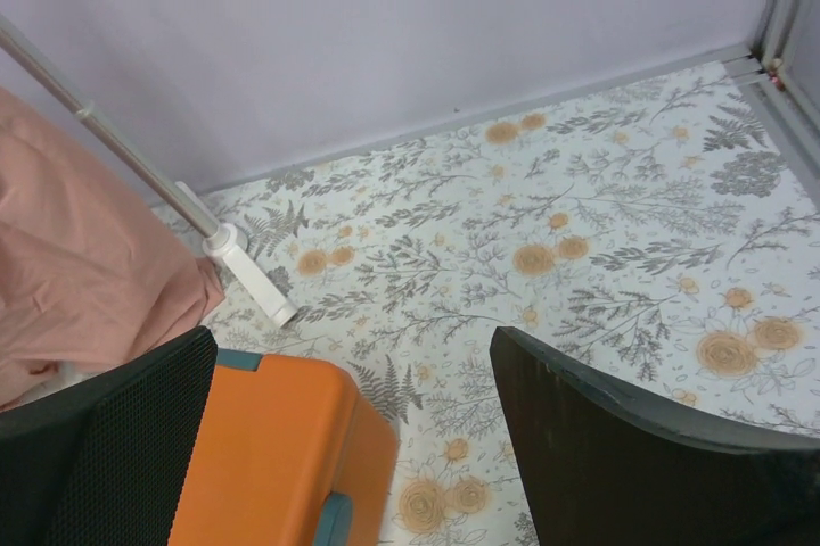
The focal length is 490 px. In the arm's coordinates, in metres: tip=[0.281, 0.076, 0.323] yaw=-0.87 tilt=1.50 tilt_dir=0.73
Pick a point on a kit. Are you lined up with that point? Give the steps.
Kit: at (289, 454)
Going straight down, the gripper lands at: (499, 519)
Offset right in the picture ≈ -0.108 m
Offset up in the picture ≈ 0.021 m
Picture right, in the arm's axes = (cos(yaw), sin(yaw)) = (cos(-0.87), sin(-0.87)) = (0.645, -0.764)
Picture up, in the arm's axes = (-sin(yaw), cos(yaw)) = (0.764, 0.645)
Move = offset right * picture right + offset up * picture up = -0.108 * (0.645, -0.764) + 0.021 * (0.764, 0.645) = (-0.054, 0.096) m
Goal = tip + move = (0.281, 0.076) + (-0.054, 0.096) = (0.227, 0.172) m
Distance to move = sqrt((-0.054)^2 + 0.096^2) = 0.110 m
Lined up (within 0.02 m)? 0.110 >= 0.02, so no
